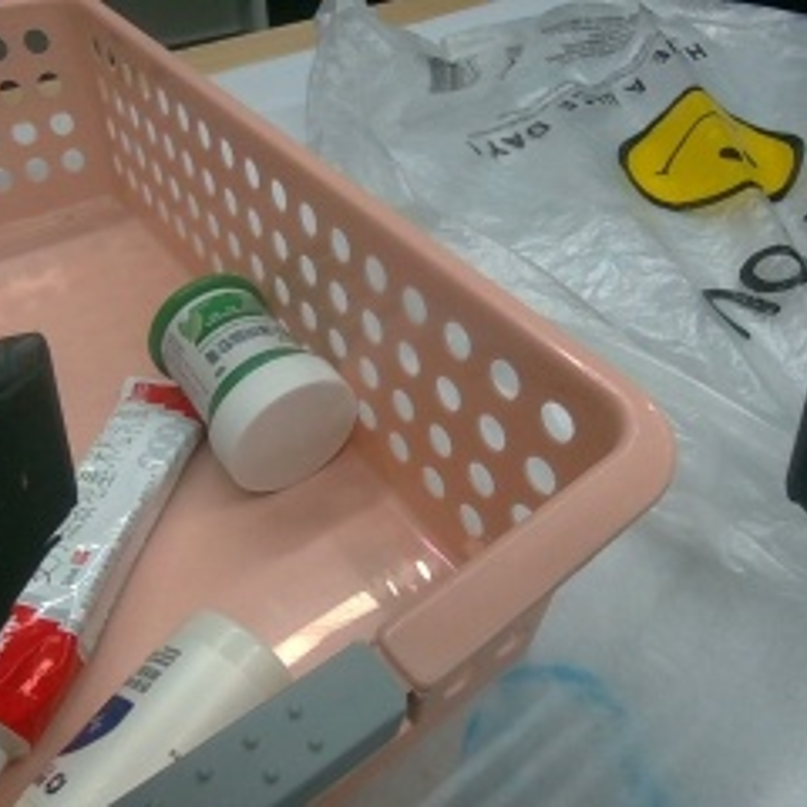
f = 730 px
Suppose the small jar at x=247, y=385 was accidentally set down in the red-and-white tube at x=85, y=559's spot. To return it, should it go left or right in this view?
right

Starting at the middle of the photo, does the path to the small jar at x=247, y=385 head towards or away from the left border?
towards

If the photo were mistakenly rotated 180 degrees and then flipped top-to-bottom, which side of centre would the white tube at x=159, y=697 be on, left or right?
right

